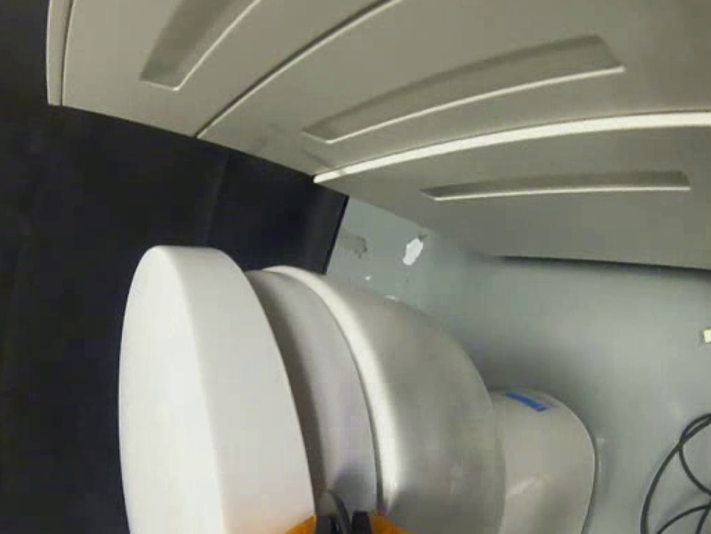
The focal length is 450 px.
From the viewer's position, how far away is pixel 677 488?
10.52 inches

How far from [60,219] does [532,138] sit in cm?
78.7

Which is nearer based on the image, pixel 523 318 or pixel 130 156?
pixel 523 318

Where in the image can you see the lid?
(197, 425)

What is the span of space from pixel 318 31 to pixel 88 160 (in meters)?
0.737

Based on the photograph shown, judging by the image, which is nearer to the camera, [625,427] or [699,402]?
[699,402]

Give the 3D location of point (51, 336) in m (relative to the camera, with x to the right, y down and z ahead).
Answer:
(-0.560, 0.121, 0.697)

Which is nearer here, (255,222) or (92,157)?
(92,157)

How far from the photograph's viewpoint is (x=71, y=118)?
0.685 meters

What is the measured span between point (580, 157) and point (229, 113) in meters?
0.197

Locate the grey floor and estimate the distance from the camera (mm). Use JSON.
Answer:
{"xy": [620, 355], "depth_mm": 376}

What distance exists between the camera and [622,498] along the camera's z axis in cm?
30.4

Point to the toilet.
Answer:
(412,425)

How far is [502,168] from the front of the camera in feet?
0.820

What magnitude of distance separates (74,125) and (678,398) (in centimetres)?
98.6

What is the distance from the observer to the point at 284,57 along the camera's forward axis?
185 millimetres

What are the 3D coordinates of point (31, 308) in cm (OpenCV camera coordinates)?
(-58.6, 5.7, 67.1)

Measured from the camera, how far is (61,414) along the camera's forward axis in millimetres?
702

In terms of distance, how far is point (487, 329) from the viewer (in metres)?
0.500

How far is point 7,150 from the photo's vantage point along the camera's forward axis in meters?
0.622
